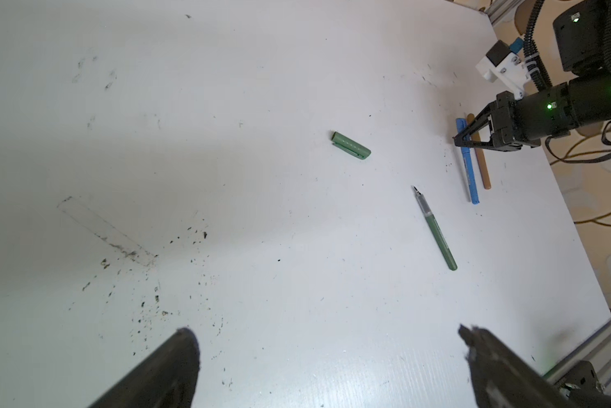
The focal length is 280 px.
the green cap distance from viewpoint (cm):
37.2
